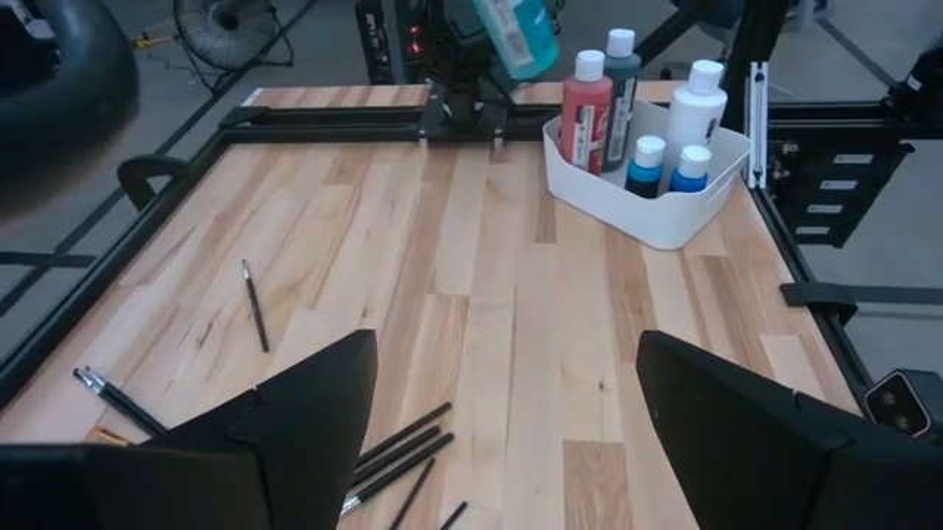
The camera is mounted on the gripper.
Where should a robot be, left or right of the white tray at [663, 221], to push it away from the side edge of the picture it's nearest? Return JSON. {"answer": "right"}
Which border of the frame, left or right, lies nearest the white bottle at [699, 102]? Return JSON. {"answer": "right"}
